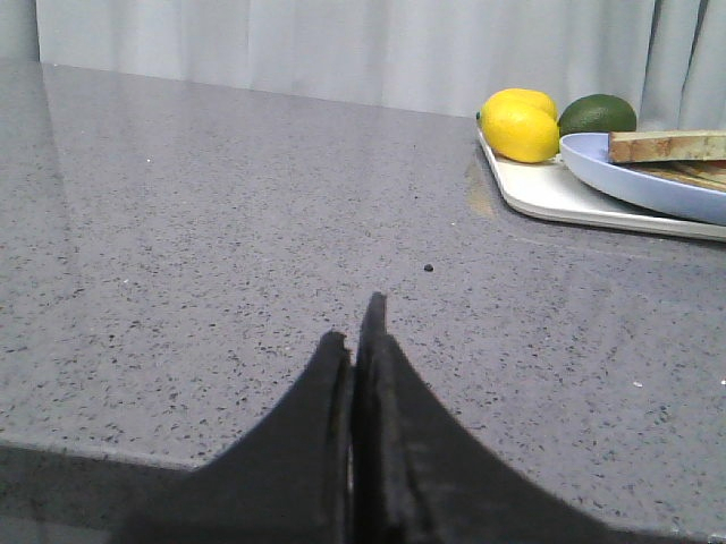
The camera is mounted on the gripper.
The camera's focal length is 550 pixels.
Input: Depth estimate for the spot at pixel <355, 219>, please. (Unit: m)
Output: 0.393 m from the camera.
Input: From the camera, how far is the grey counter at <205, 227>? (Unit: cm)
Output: The grey counter at <205, 227> sits about 35.7 cm away.
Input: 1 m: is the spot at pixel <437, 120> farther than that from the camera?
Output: no
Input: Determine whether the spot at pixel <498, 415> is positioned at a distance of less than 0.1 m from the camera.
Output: no
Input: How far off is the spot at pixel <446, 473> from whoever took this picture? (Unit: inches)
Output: Around 2.7 in.
